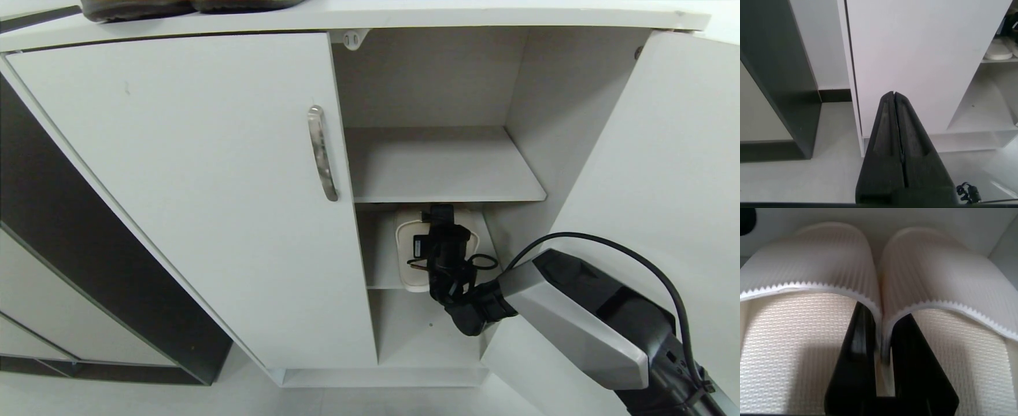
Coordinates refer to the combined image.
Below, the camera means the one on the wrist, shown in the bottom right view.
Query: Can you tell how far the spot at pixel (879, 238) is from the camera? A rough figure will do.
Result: Approximately 21 cm.
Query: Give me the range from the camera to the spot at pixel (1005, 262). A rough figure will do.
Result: Roughly 21 cm from the viewpoint.
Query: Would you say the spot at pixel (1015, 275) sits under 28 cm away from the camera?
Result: yes
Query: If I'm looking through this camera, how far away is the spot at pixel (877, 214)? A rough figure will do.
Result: The spot at pixel (877, 214) sits about 19 cm away.
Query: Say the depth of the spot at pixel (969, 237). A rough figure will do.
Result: The camera is 21 cm from the spot at pixel (969, 237).
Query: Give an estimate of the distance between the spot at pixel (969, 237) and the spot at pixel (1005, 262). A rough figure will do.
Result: Somewhere around 4 cm.
